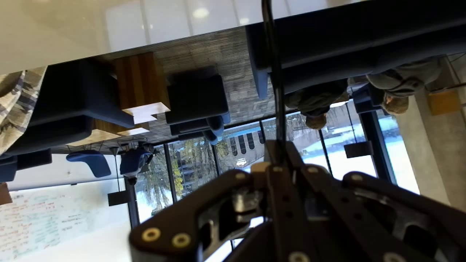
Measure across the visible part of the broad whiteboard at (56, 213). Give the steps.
Physical span ≈ 103.8 cm
Edge pixels: (47, 187), (66, 240)
Span in pixels = sqrt((66 - 47)^2 + (240 - 187)^2) = 56 px
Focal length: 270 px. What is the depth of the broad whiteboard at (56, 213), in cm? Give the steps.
Depth = focal length * physical span / span in pixels = 270 * 103.8 / 56 = 500.5 cm
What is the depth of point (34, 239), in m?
4.40
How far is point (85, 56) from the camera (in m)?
0.64
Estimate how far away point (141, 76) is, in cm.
259.1
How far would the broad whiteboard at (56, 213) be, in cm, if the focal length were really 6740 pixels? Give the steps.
Depth = focal length * physical span / span in pixels = 6740 * 103.8 / 56 = 12493.1 cm
